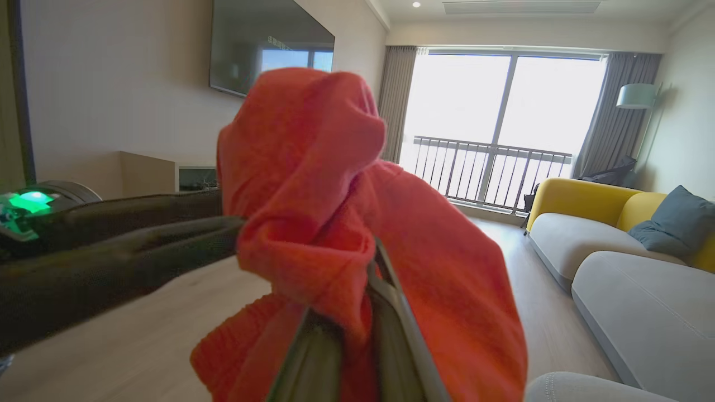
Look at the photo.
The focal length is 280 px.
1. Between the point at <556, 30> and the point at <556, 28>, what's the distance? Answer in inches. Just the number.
1.1
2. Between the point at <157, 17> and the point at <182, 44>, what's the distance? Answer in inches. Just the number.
6.0
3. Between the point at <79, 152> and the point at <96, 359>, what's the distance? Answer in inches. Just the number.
34.5
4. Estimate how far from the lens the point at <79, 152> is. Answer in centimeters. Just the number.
113.1
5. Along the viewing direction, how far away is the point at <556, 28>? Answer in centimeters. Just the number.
283.3
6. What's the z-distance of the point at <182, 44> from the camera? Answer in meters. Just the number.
1.404
